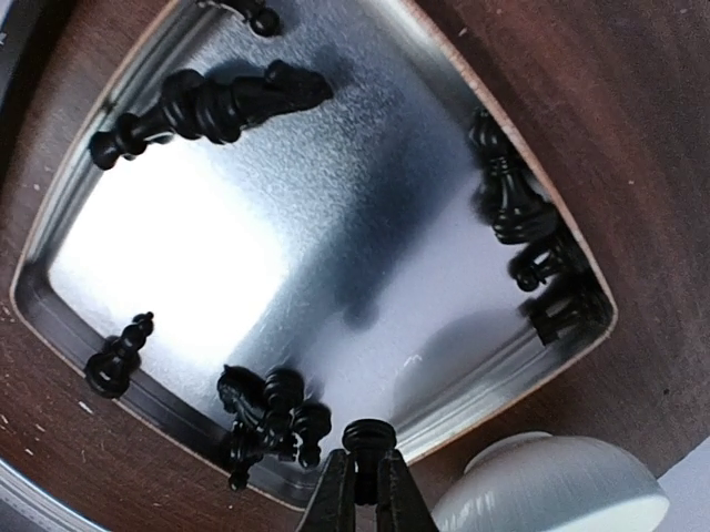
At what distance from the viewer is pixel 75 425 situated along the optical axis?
5.99 inches

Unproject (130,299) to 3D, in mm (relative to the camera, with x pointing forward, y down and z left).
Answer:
(119, 13, 83)

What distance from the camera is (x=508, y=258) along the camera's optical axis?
0.387 ft

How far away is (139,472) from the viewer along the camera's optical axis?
0.555 feet

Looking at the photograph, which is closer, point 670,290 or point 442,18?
point 442,18

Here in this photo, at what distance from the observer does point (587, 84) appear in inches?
3.66

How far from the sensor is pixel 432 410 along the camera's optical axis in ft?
0.476

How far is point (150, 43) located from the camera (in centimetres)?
7.5

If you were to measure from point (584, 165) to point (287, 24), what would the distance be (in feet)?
0.322

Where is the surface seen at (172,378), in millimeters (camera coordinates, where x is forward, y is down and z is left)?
(135, 47, 76)

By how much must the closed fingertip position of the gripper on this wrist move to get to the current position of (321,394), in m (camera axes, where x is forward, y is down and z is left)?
(0.048, -0.004, 0.017)

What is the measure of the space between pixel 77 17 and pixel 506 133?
0.134m

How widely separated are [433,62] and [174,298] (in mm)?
111

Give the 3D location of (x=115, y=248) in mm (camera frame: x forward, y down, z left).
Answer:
(110, -5, 83)

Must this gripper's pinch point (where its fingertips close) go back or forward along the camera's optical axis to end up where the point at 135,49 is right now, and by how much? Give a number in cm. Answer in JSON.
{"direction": "back", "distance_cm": 2.1}

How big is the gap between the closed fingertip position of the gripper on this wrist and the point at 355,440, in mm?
8

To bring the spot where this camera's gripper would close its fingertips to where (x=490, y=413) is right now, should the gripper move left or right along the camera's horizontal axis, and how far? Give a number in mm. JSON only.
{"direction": "right", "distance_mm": 48}

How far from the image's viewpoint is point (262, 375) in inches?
5.30

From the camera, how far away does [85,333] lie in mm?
124

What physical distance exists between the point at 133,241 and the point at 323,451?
0.392ft

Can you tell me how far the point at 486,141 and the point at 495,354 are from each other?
8.1 centimetres

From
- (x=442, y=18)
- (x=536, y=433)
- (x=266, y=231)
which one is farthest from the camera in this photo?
(x=536, y=433)

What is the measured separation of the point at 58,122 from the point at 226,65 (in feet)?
0.207

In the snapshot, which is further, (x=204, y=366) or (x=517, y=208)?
(x=204, y=366)

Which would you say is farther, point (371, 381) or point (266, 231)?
point (371, 381)

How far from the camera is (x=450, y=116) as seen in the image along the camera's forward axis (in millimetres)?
97

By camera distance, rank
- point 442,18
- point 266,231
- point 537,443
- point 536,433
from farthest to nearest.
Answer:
point 536,433, point 537,443, point 266,231, point 442,18
